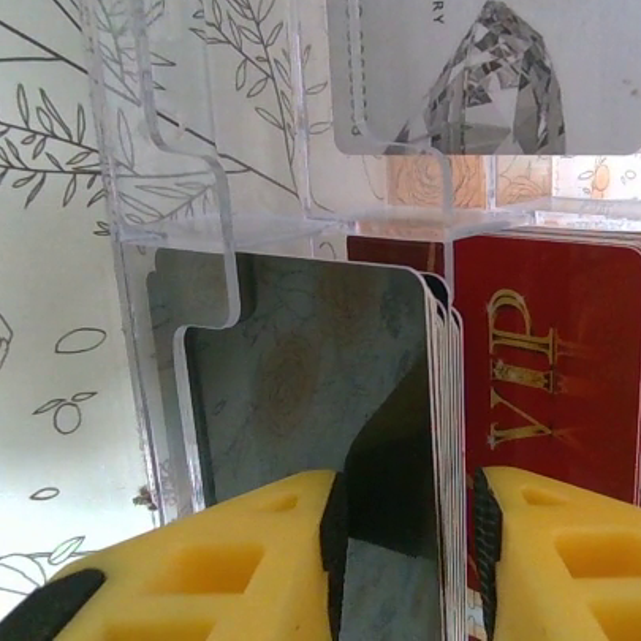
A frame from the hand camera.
Question: Should the gripper go down or up in the frame to narrow its gap to the credit cards at pixel (589, 404)?
Answer: up

Question: Estimate from the photo: is the pale grey card at pixel (510, 24) within 0.15m of the gripper's fingertips in a straight line? (yes/no)
Answer: Yes.

Question: Tell me: which way should the gripper move sideways to avoid the credit cards at pixel (589, 404), left or right?
Answer: left

